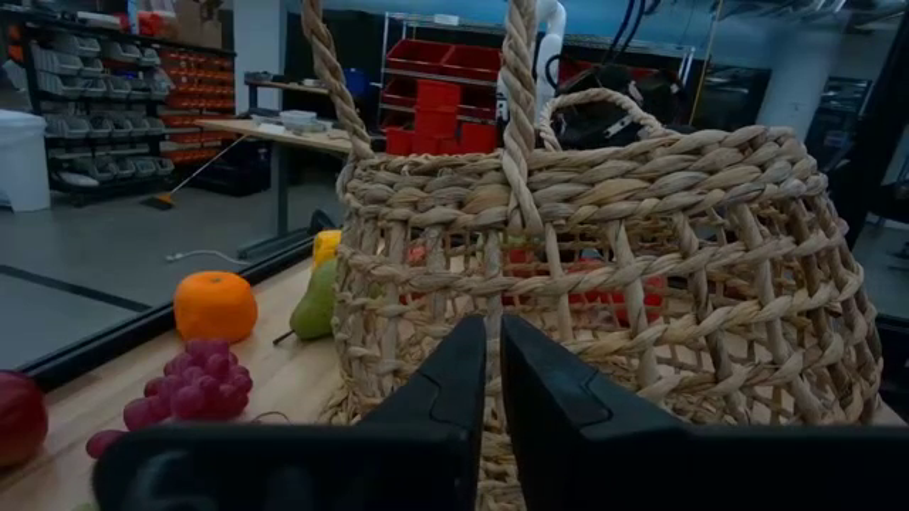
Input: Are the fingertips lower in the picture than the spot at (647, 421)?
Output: No.
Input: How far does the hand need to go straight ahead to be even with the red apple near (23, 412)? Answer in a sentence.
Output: To be level with the red apple near (23, 412), the gripper must still advance 13.5 centimetres.
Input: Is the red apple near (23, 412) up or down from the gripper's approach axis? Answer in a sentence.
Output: In gripper coordinates, the vertical direction toward the red apple near (23, 412) is down.
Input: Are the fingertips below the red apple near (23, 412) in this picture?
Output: No.
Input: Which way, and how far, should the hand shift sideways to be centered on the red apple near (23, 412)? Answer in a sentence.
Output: Measured left/right from the fingertips, the red apple near (23, 412) sits 28.0 centimetres to the left.
